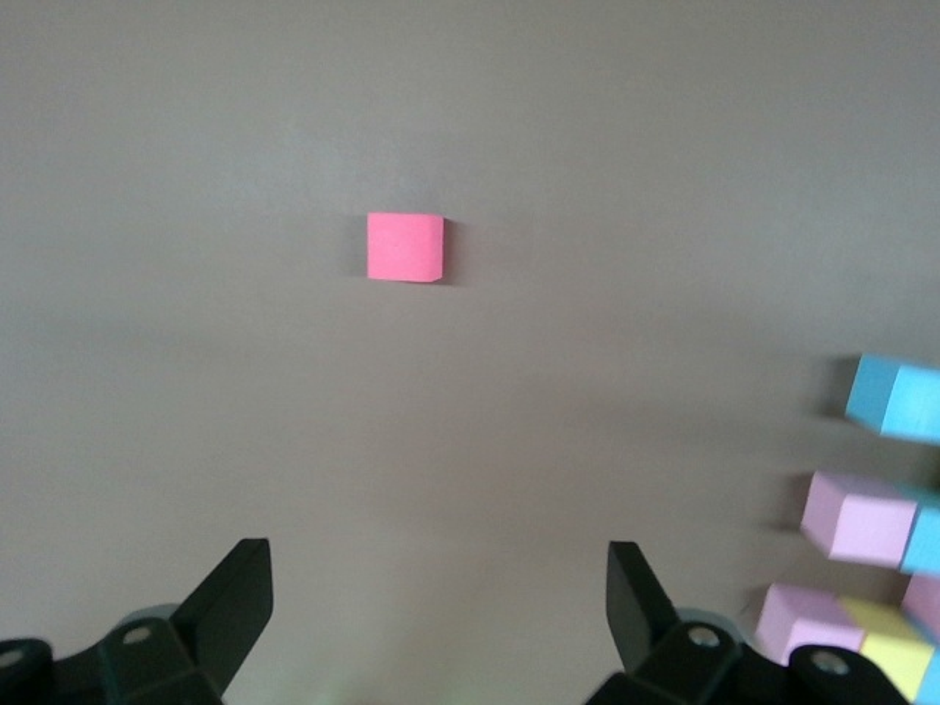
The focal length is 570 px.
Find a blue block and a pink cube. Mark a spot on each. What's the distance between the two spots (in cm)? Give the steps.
Blue block: at (896, 392), depth: about 49.0 cm
Pink cube: at (406, 241), depth: about 51.5 cm
Offset in the image plane: about 44.9 cm
Depth offset = 51.5 - 49.0 = 2.5 cm
Distance = sqrt(offset in the image plane^2 + depth offset^2) = sqrt(44.9^2 + 2.5^2) = 45.0 cm
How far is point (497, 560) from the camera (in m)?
0.63
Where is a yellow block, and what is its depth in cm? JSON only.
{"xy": [892, 645], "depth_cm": 53.6}
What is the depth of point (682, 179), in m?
0.53
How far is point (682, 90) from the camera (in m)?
0.52
